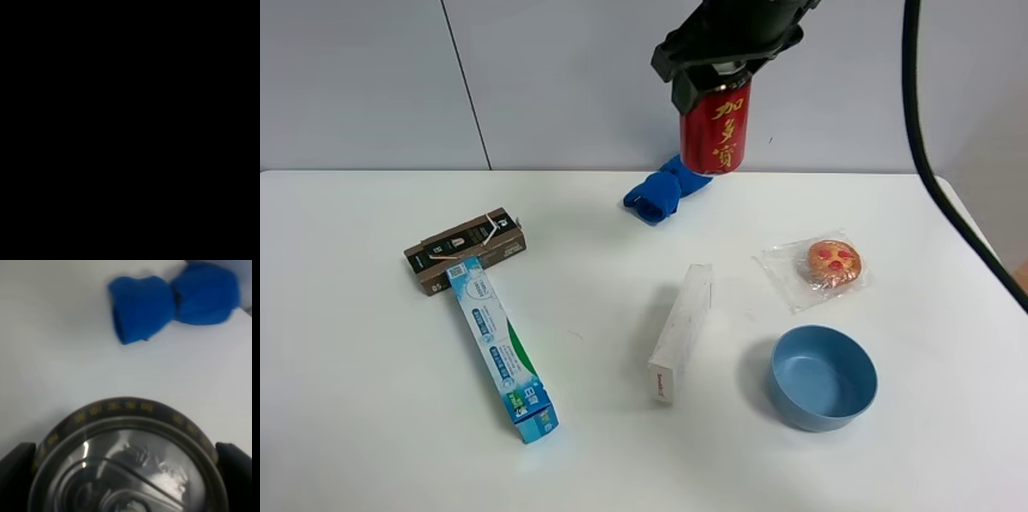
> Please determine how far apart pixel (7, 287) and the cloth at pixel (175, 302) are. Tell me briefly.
The real-world distance between pixel (7, 287) and the cloth at pixel (175, 302) is approximately 0.204 m.
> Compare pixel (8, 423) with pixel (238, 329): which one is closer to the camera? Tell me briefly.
Of pixel (8, 423) and pixel (238, 329), the one in front from the camera's view is pixel (8, 423).
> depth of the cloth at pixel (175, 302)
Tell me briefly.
The z-distance from the camera to the cloth at pixel (175, 302) is 0.368 m.
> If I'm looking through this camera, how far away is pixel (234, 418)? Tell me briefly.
Relative to the camera, pixel (234, 418) sits at a depth of 0.426 m.
